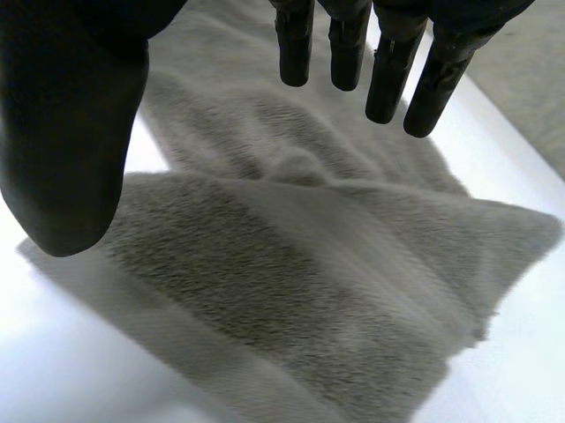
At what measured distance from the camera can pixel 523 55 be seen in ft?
2.158

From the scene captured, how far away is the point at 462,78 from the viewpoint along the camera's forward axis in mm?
716

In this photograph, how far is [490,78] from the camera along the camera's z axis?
0.707m

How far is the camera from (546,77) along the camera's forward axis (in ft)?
2.068

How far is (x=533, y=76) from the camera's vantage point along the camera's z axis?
2.119 feet

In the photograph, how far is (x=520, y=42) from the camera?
2.168 feet

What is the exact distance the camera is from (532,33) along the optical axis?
64.4 cm

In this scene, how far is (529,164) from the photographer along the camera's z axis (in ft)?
1.941

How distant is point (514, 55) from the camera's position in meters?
0.670
